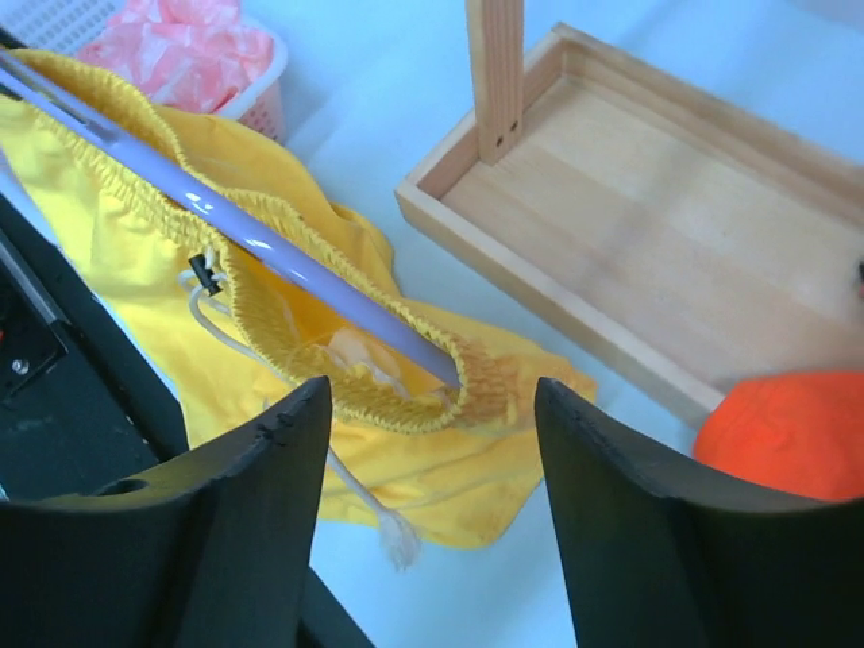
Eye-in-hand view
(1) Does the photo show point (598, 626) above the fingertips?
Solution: no
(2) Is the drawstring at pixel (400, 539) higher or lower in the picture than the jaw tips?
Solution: lower
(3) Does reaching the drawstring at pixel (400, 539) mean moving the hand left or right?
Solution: left
